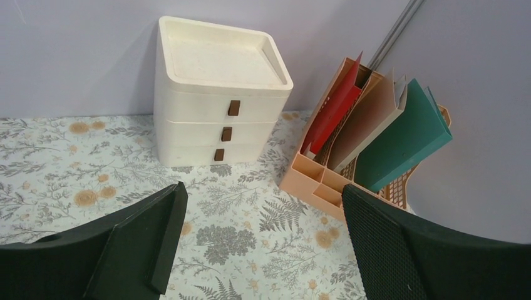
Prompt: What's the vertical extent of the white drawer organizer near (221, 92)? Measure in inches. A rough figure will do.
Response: ~11 inches

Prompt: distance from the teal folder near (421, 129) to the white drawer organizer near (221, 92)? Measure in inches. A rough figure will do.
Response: ~18 inches

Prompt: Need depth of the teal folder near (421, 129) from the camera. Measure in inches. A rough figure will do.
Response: ~25 inches

